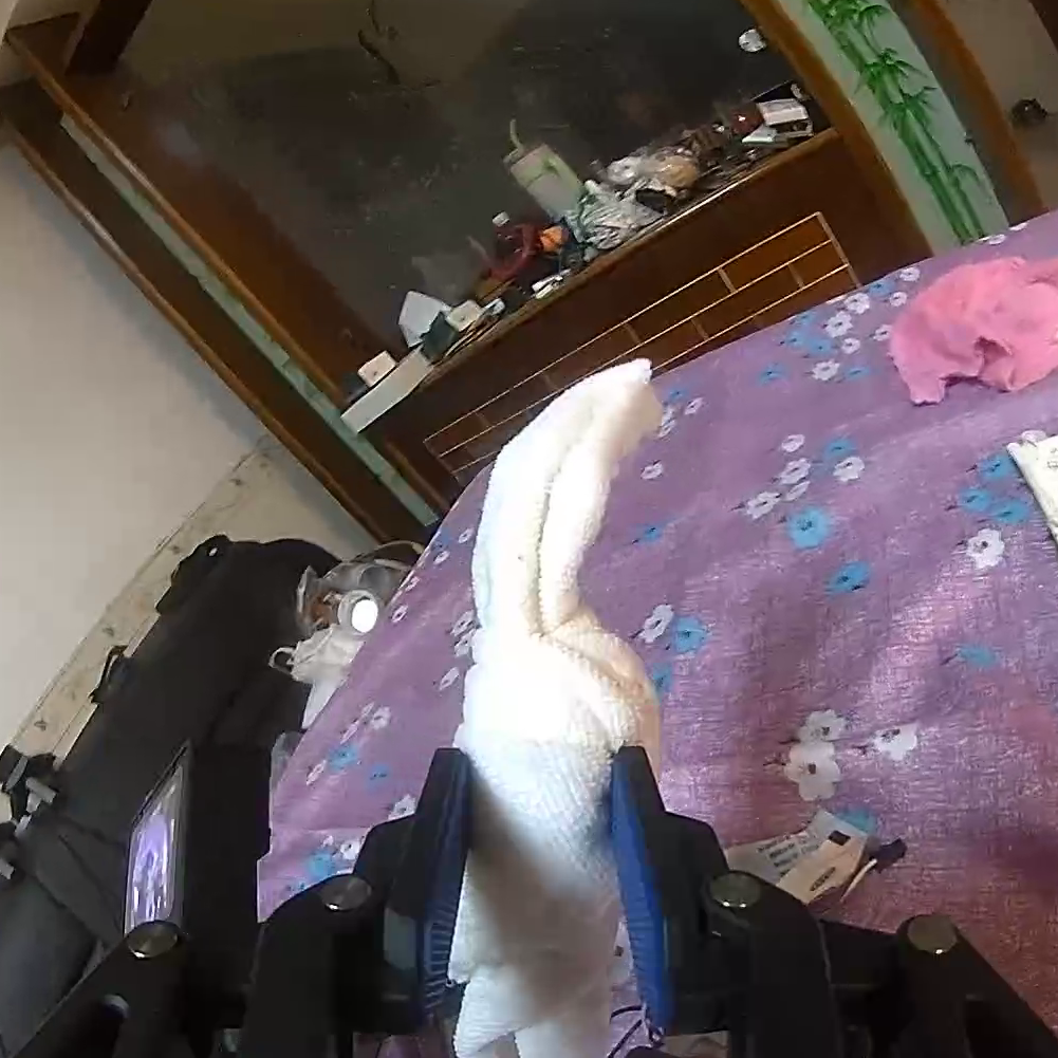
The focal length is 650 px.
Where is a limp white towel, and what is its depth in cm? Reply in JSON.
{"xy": [557, 693], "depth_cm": 11.8}
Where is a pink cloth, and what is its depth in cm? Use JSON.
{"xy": [1004, 321], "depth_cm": 29.0}
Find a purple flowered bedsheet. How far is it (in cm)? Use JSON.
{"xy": [828, 564], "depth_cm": 29.8}
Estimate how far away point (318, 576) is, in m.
1.46
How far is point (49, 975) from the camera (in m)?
0.77
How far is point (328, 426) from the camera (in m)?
1.67
